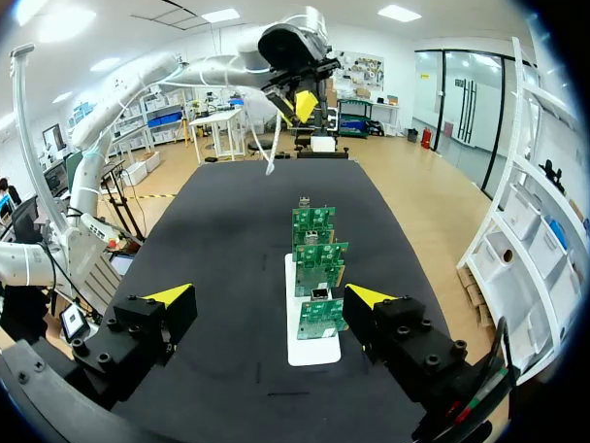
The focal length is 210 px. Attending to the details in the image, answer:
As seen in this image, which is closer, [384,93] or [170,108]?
[170,108]

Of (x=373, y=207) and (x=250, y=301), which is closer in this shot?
(x=250, y=301)

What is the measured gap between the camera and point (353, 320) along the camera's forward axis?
0.301ft

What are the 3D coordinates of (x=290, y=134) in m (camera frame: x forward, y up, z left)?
(3.717, 1.673, 0.063)

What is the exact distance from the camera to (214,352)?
257mm

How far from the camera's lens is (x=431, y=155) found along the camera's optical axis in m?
3.134

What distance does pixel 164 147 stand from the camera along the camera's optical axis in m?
3.591

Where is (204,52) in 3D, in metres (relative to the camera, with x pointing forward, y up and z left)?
(2.807, 3.441, 1.754)

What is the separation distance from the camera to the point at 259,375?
235 millimetres

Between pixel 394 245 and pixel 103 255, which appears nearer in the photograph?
pixel 394 245

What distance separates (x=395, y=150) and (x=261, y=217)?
348.2 cm

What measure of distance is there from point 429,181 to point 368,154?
1.039 m

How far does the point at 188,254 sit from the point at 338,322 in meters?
0.351

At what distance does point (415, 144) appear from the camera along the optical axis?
11.902 feet

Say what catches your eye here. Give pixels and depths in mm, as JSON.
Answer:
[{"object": "boards", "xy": [318, 252], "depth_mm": 254}]

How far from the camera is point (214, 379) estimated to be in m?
0.220

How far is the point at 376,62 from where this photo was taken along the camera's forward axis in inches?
125.76

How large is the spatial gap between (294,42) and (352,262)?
0.409 m
